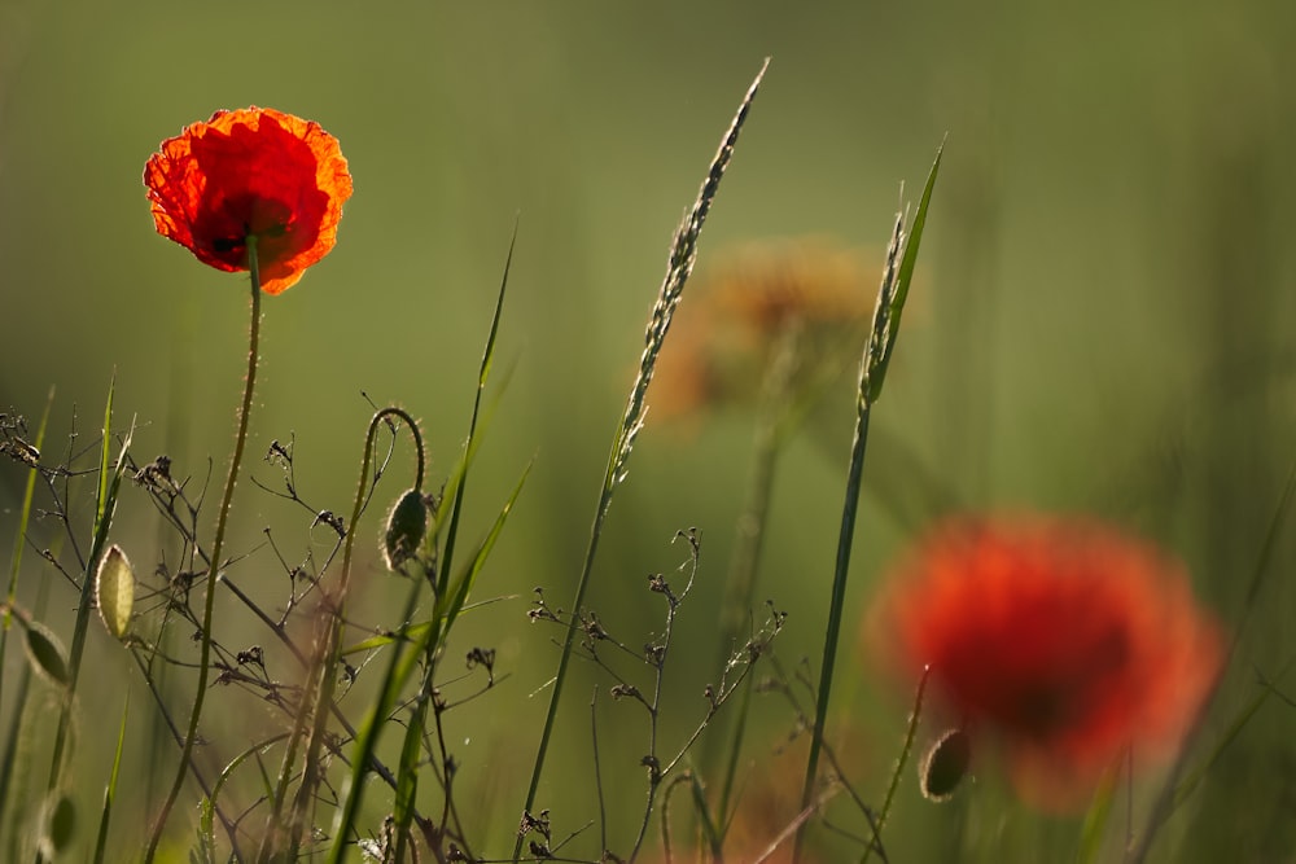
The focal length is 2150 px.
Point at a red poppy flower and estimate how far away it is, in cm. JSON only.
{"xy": [1053, 645], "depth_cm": 39.3}
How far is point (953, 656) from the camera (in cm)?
39.7
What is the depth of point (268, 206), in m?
0.327
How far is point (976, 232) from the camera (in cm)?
48.7
